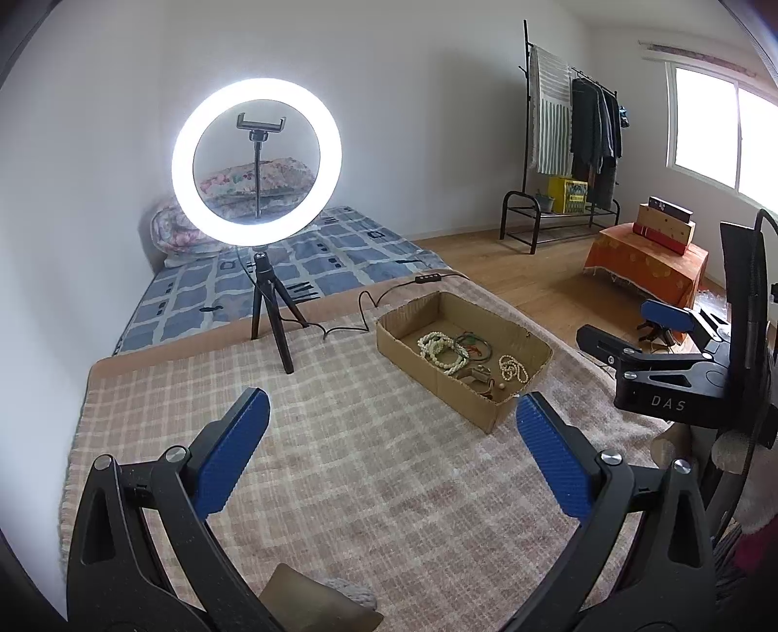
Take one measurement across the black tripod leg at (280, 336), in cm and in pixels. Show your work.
Actual span ≈ 16.1 cm
Edge pixels: (264, 281), (292, 373)
Span in the image = √((292 − 264)² + (373 − 281)²) = 96 px
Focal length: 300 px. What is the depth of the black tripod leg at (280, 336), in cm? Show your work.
Distance = focal length × actual span / span in the image = 300 × 16.1 / 96 = 50.3 cm
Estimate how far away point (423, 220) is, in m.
1.996
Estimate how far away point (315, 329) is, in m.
0.589
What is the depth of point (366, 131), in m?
1.539
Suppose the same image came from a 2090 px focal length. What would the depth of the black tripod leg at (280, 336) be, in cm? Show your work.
Distance = focal length × actual span / span in the image = 2090 × 16.1 / 96 = 350.5 cm
